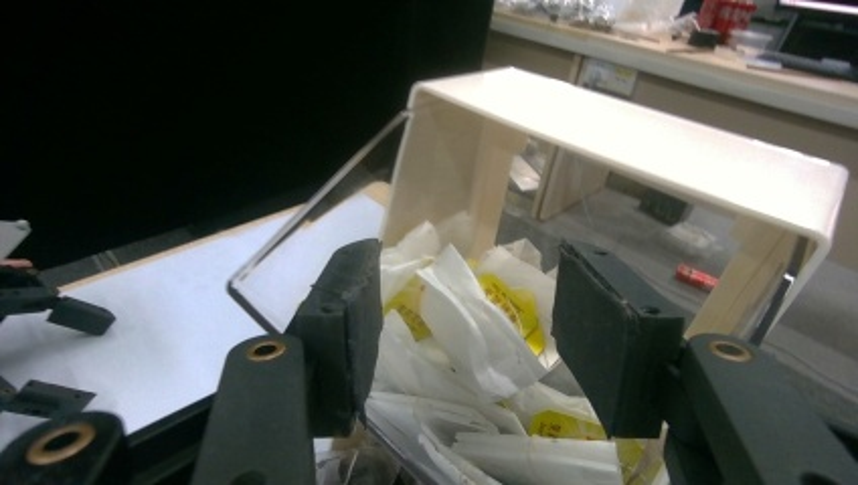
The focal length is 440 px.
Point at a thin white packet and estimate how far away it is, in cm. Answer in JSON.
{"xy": [498, 368], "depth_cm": 10.6}
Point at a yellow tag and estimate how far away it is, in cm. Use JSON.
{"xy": [512, 300], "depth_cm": 16.9}
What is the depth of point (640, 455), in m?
0.123
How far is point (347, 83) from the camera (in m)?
1.202
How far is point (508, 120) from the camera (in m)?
0.146
